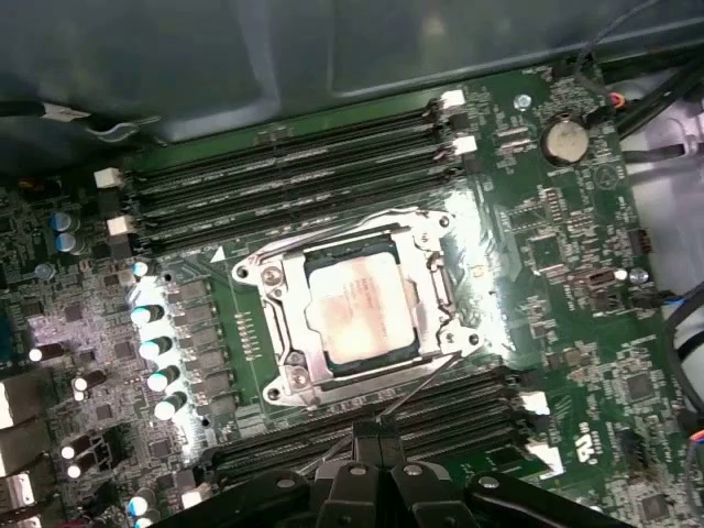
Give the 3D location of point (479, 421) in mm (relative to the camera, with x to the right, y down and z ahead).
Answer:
(59, 70, 197)

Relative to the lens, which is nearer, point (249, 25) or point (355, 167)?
point (249, 25)

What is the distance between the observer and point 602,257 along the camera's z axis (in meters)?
0.209

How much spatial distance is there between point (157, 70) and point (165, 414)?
133mm

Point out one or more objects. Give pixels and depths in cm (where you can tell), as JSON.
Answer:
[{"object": "green motherboard", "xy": [573, 264], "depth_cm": 20.8}, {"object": "cpu cover", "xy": [435, 289], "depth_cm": 19.5}, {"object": "thin wire lever", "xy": [422, 384]}]

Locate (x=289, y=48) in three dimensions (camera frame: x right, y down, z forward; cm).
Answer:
(-2.0, -7.4, 14.5)

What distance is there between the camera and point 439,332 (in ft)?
0.640

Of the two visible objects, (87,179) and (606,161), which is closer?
(87,179)

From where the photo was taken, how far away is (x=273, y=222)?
19.4cm

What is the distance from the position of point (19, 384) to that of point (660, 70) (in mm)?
335

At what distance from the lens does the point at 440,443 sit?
0.640ft

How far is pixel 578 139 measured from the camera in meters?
0.203

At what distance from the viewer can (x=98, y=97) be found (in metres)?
0.148

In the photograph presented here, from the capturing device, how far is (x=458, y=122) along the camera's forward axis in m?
0.186

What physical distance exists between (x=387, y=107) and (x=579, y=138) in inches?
3.59

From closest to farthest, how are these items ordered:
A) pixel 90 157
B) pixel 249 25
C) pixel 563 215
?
1. pixel 249 25
2. pixel 90 157
3. pixel 563 215

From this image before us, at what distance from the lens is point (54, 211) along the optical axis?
0.616 ft

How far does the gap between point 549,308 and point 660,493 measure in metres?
0.105
